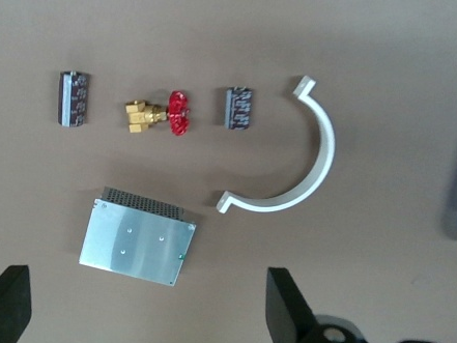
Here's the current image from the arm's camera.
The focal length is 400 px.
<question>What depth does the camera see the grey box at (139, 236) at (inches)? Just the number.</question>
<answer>20.0</answer>
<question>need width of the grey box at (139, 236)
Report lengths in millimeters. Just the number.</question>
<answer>128</answer>
